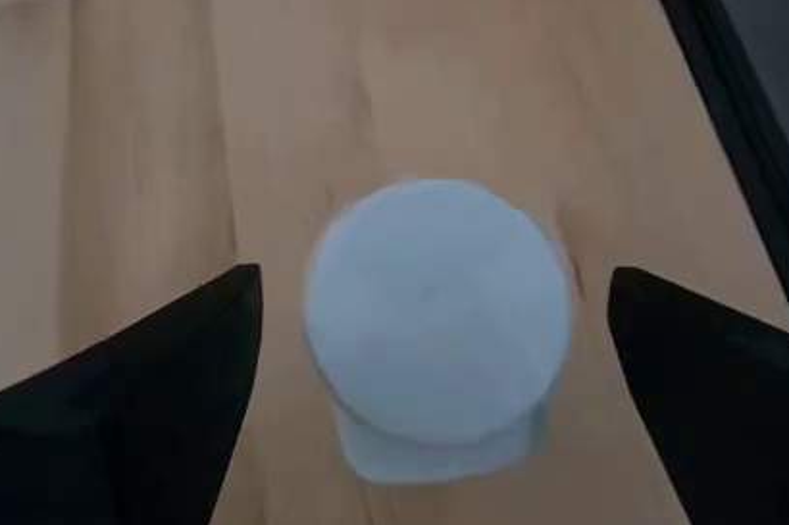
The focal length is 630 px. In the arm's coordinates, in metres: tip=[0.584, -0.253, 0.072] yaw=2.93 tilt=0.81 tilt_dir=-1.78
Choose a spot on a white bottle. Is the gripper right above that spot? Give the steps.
White bottle: pixel (433, 312)
Spot straight below the gripper: (448, 300)
Error right in the image ≈ -0.004 m
Error up in the image ≈ -0.008 m
Image right, in the arm's axes = (cos(yaw), sin(yaw)) = (cos(2.93), sin(2.93)) = (-0.978, 0.210)
Image up, in the arm's axes = (-sin(yaw), cos(yaw)) = (-0.210, -0.978)
Move = error right × image right + error up × image up = -0.004 × (-0.978, 0.210) + (-0.008) × (-0.210, -0.978) = (0.006, 0.007) m
Goal = tip + move = (0.584, -0.253) + (0.006, 0.007) = (0.590, -0.246) m
Length of the move = √(0.006² + 0.007²) = 0.009 m
Lined up (within 0.02 m)? 0.009 < 0.02, so yes
